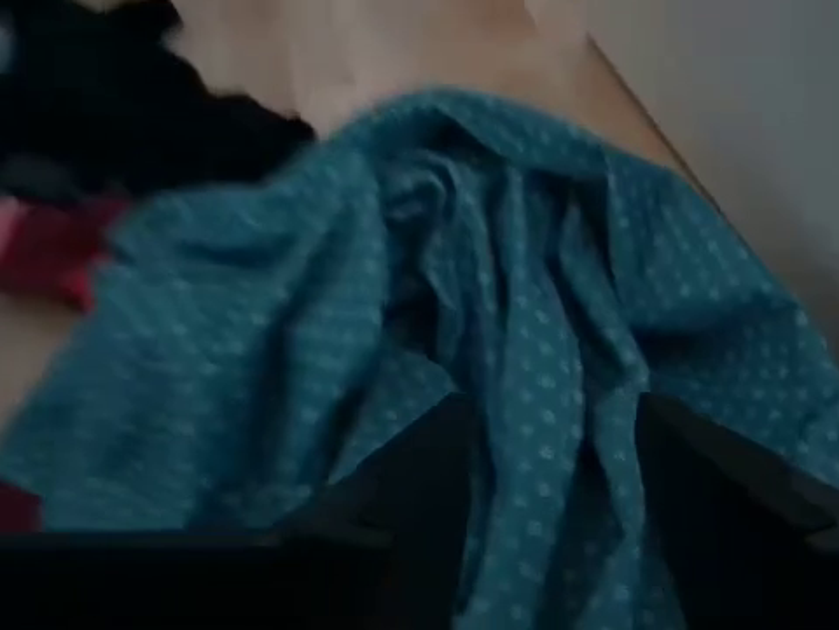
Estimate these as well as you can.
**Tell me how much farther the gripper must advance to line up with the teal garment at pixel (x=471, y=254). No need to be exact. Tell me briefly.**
About 11 centimeters.

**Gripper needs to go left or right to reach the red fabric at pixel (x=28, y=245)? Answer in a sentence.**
Pretty sure it's left.

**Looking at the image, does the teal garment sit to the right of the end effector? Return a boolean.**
False

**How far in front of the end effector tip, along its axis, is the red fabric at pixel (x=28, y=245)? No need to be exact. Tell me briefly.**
About 22 centimeters, forward only.

